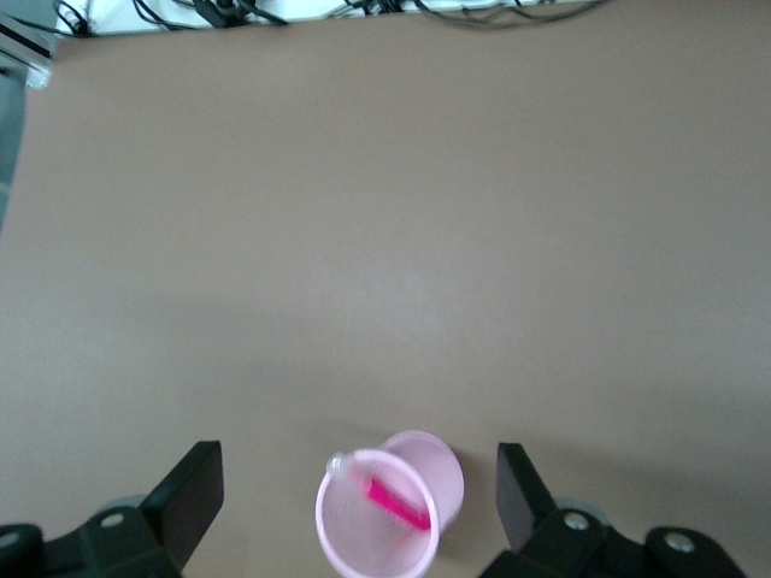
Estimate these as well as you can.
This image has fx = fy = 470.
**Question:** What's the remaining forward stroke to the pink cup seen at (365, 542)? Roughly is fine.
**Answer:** about 18 cm

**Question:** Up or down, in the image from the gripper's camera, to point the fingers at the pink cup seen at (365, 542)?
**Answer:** down

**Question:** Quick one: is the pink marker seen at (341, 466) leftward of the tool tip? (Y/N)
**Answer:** Y

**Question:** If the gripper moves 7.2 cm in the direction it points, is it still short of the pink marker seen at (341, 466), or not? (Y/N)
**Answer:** Y

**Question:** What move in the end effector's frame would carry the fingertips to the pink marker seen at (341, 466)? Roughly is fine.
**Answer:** left by 2 cm, down by 8 cm, forward by 16 cm

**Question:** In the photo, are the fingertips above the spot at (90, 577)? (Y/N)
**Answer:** Y

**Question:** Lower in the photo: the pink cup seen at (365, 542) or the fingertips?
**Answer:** the pink cup seen at (365, 542)

